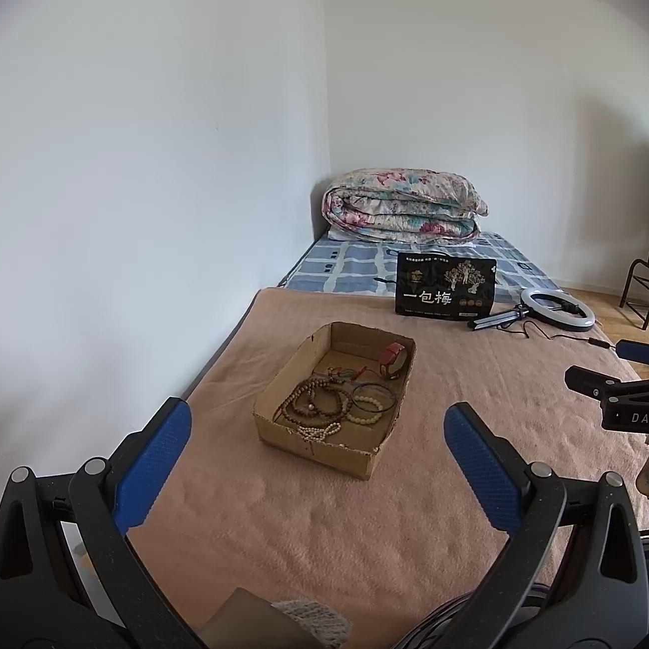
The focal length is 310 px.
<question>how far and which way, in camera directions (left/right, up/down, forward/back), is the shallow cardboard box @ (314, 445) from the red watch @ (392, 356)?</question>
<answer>13 cm left; 9 cm down; 14 cm back</answer>
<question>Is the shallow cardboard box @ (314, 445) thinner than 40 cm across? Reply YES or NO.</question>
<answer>YES</answer>
